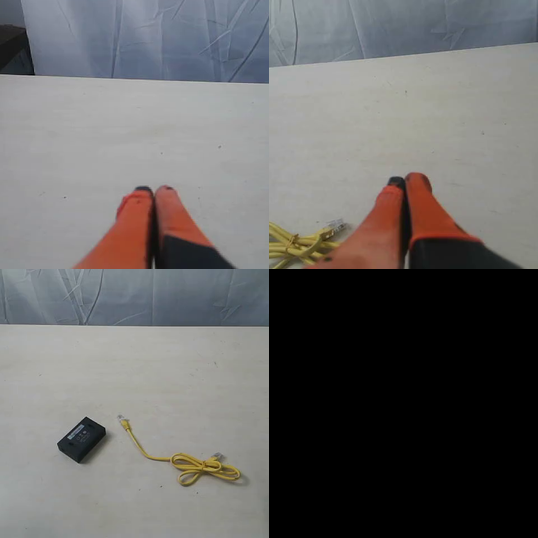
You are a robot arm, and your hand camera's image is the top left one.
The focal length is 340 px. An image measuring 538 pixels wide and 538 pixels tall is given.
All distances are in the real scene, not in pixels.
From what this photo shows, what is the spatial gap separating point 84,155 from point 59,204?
94 millimetres

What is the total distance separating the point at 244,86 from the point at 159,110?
19.5 cm

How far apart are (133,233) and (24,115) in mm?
528

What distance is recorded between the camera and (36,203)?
0.401 m

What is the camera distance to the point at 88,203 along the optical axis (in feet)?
1.300

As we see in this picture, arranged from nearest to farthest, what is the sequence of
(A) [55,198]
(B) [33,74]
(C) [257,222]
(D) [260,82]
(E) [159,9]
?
(C) [257,222], (A) [55,198], (E) [159,9], (D) [260,82], (B) [33,74]

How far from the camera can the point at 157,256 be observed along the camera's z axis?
0.338 ft

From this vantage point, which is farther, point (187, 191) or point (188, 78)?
point (188, 78)

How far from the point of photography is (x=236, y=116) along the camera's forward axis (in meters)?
0.560

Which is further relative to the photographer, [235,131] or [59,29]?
[59,29]

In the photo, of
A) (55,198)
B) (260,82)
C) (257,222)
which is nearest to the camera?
(257,222)

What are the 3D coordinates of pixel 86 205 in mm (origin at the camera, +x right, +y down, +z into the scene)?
(-54, 80, 395)

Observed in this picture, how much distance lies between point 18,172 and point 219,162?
26.0 cm

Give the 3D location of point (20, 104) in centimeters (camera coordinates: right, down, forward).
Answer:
(-20.1, -5.4, 61.4)

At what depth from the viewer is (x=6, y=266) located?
1.092 feet

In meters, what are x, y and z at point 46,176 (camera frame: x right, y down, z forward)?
(-0.110, 0.053, 0.441)

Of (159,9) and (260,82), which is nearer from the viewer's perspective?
(159,9)

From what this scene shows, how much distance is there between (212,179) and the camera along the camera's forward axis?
1.397 feet

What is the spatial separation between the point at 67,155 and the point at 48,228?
0.130 metres

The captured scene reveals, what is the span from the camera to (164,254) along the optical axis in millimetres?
84

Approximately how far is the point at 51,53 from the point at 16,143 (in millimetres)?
370

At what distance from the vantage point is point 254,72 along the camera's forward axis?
0.797 meters

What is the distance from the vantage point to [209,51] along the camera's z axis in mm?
787
